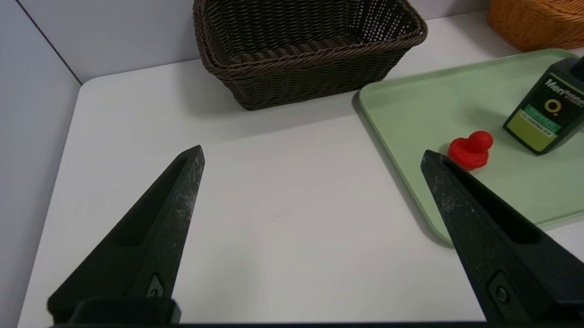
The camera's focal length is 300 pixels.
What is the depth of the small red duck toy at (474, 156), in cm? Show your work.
True span ≈ 3.7 cm
Edges: (467, 138), (478, 167)
Apparent span = sqrt((478 - 467)^2 + (167 - 138)^2) = 31 px
Distance = focal length * true span / apparent span = 300 * 3.7 / 31 = 35.8 cm
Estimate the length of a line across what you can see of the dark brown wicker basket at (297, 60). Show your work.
True span ≈ 26.2 cm
Edges: (200, 54), (403, 54)
Apparent span = 403 - 200 = 203 px
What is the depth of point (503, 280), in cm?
7.6
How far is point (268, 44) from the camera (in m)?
0.512
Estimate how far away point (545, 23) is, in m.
0.442
